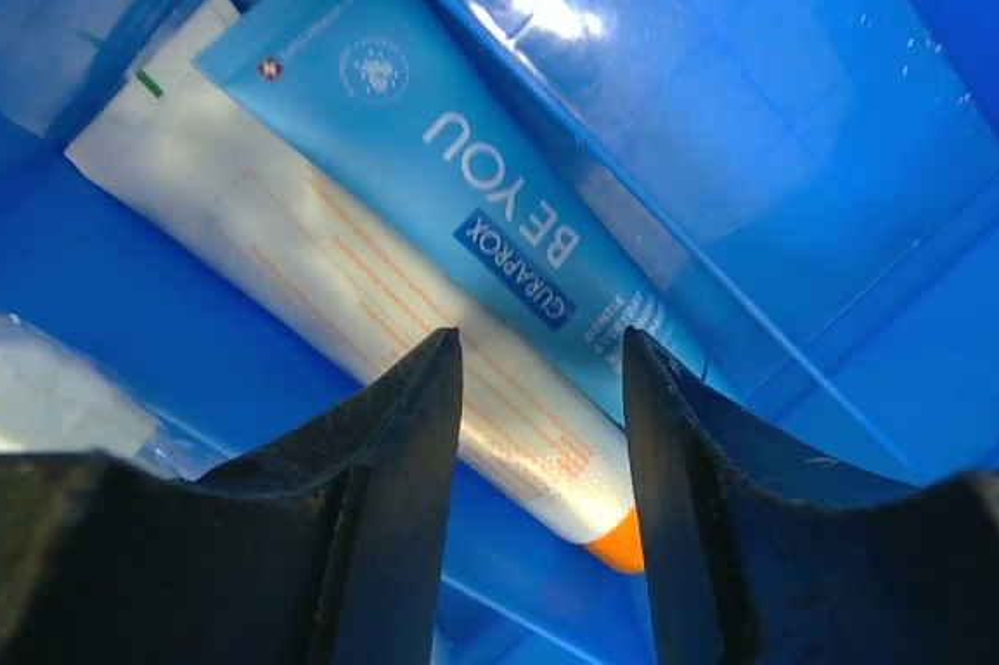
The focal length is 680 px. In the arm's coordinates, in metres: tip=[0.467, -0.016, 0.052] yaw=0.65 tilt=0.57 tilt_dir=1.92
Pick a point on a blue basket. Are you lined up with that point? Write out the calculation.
Blue basket: pixel (831, 146)
Going straight down, the gripper lands at: (539, 339)
Gap right in the image ≈ 0.081 m
Gap up in the image ≈ 0.036 m
Image right, in the arm's axes = (cos(yaw), sin(yaw)) = (cos(0.65), sin(0.65)) = (0.796, 0.605)
Image up, in the arm's axes = (-sin(yaw), cos(yaw)) = (-0.605, 0.796)
Move = gap right × image right + gap up × image up = 0.081 × (0.796, 0.605) + 0.036 × (-0.605, 0.796) = (0.043, 0.078) m
Goal = tip + move = (0.467, -0.016) + (0.043, 0.078) = (0.510, 0.062) m
Distance to move = √(0.043² + 0.078²) = 0.089 m
Lined up (within 0.02 m)? 0.089 ≥ 0.02, so no
